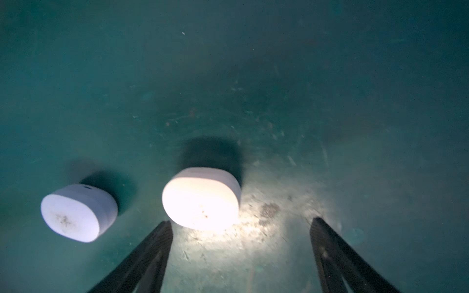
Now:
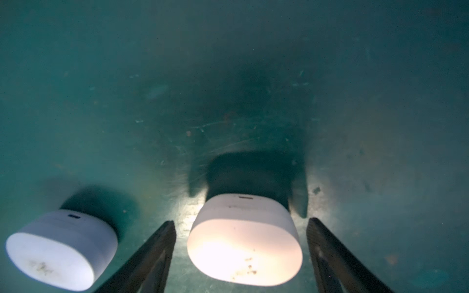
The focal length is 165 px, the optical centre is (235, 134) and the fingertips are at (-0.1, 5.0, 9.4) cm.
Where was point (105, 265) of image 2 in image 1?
[107, 224]
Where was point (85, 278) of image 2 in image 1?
[93, 229]
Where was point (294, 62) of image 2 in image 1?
[232, 75]
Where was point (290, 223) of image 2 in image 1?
[233, 184]
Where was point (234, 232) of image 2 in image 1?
[192, 186]
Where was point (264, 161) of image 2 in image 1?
[219, 142]
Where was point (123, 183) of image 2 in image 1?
[123, 162]
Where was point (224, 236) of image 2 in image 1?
[185, 189]
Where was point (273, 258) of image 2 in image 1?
[218, 205]
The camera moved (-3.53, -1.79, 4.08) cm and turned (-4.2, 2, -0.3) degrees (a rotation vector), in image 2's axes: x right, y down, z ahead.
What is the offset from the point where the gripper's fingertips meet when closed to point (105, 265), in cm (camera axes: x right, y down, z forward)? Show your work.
In image 1: (107, 224)
Lens distortion: small
With the camera's turn undone = (107, 224) rotated by (4.2, -2, 0.3) degrees = (102, 210)
Shift in y = 210 - 265 = -55 px
Pixels from centre = 210 - 134 = 76 px
Depth = (focal length * move down - pixels from centre * move ahead) / shift = (165 * (-1.79) - 76 * 4.08) / (-55) = (-295.35 - 310.08) / (-55) = -605.43 / (-55) = 11.0 cm
Right of the camera ≈ -8.7 cm
Down from the camera ≈ 8.3 cm
From the fingertips = (right, down, depth) - fingertips = (-8.7, 8.3, 11.0) - (-0.1, 5.0, 9.4) = (-8.6, 3.3, 1.6) cm
Between the fingers? no
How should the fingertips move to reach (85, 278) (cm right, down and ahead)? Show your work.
In image 1: (93, 229)
Lens distortion: small
With the camera's turn undone = (93, 229) rotated by (4.2, -2, 0.3) degrees = (88, 215)
Shift in y = 215 - 278 = -63 px
Pixels from centre = 215 - 134 = 81 px
Depth = (focal length * move down - pixels from centre * move ahead) / shift = (165 * (-1.79) - 81 * 4.08) / (-63) = (-295.35 - 330.48) / (-63) = -625.83 / (-63) = 9.9 cm
Right of the camera ≈ -9.1 cm
Down from the camera ≈ 8.2 cm
From the fingertips = (right, down, depth) - fingertips = (-9.1, 8.2, 9.9) - (-0.1, 5.0, 9.4) = (-9.0, 3.2, 0.5) cm
Between the fingers? no
